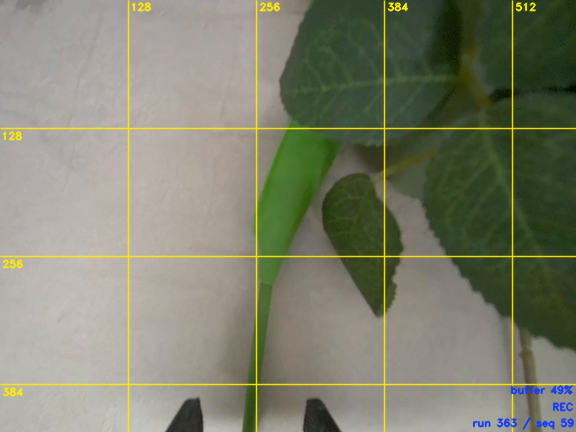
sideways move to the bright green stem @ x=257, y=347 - Right 0.3cm
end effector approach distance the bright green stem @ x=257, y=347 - 2.4cm
